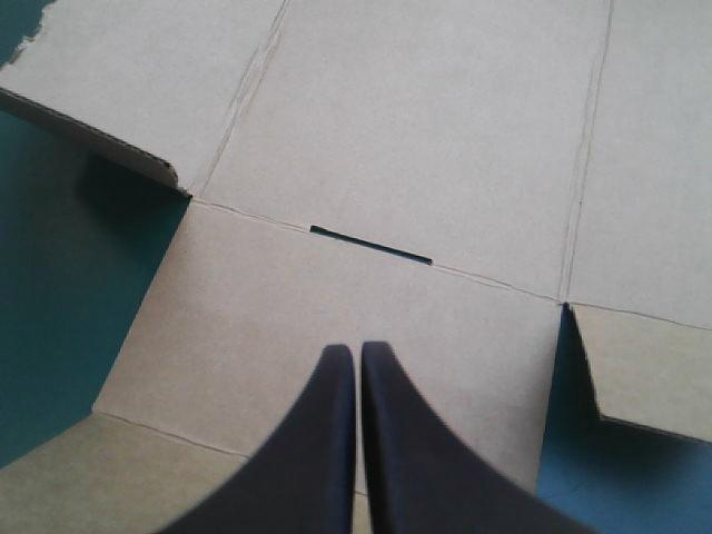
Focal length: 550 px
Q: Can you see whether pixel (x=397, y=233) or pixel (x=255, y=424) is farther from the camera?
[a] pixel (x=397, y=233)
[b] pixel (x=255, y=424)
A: [a] pixel (x=397, y=233)
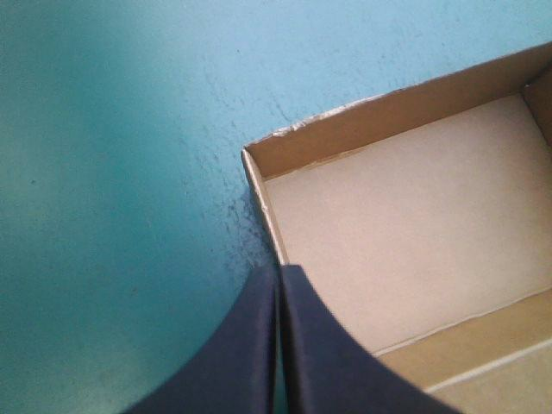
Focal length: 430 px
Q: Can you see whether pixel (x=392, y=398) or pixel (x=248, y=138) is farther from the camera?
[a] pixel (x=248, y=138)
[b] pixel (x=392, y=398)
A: [a] pixel (x=248, y=138)
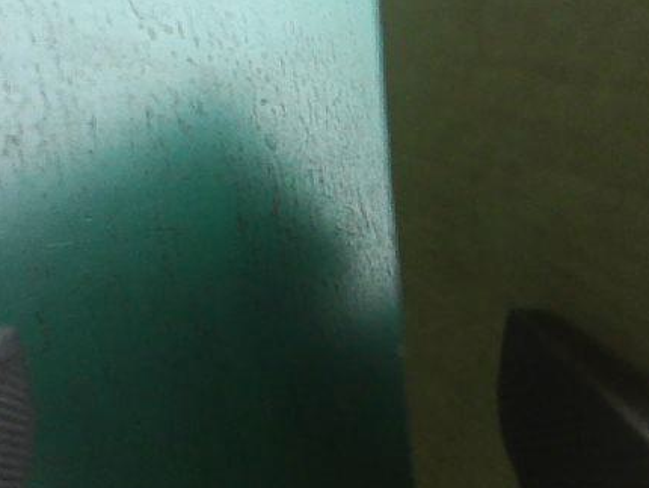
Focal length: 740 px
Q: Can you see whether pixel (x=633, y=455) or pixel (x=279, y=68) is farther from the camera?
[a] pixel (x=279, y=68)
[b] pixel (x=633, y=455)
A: [a] pixel (x=279, y=68)
